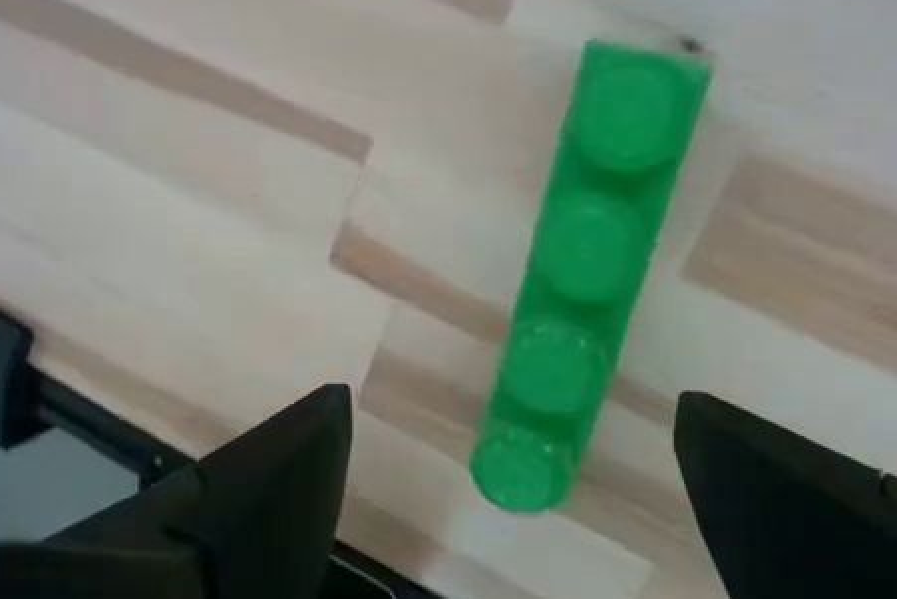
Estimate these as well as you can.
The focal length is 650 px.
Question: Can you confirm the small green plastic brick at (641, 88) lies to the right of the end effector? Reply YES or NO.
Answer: YES.

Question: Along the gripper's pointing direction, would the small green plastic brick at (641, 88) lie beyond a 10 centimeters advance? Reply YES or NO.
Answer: NO.

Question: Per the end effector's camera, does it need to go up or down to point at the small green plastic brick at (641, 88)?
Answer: Up.

